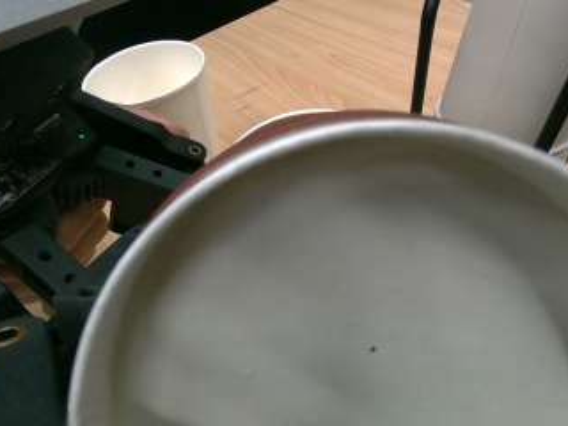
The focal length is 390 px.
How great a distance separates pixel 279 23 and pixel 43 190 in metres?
0.417

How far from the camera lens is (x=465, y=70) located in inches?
7.39

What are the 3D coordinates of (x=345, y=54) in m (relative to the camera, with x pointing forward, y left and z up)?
(0.397, -0.064, 0.165)

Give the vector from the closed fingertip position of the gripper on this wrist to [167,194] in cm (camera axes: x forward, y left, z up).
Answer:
(3.1, 5.5, 1.3)

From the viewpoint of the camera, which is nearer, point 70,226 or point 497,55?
point 70,226

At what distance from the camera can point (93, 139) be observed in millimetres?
135

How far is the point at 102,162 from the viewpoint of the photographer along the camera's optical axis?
0.138m

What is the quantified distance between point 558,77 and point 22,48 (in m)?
0.199

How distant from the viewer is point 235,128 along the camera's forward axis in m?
0.341

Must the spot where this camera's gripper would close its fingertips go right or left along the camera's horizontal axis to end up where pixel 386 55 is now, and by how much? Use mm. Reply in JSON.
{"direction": "right", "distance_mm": 91}

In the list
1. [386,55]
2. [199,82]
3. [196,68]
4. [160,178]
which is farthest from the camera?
[386,55]

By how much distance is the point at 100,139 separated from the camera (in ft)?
0.491

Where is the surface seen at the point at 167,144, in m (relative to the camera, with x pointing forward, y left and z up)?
(0.153, 0.045, 0.027)

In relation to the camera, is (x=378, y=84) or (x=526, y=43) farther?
(x=378, y=84)

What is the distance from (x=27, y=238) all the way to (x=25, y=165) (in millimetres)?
23

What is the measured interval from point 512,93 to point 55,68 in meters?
0.182

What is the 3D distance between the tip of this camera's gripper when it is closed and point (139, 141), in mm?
86

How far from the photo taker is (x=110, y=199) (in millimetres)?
148

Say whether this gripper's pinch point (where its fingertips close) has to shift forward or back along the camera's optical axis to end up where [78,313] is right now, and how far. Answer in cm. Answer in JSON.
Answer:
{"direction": "back", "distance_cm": 4.6}

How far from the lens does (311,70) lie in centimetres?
38.6

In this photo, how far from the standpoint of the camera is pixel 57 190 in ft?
0.427

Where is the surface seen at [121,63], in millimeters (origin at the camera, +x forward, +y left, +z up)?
(254, 106, 98)

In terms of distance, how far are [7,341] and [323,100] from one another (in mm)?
322

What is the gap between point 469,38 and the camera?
181mm

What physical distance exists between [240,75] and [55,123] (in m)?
0.291

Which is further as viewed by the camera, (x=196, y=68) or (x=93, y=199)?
(x=196, y=68)

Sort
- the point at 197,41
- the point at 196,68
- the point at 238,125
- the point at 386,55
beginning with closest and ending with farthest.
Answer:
the point at 196,68
the point at 238,125
the point at 386,55
the point at 197,41
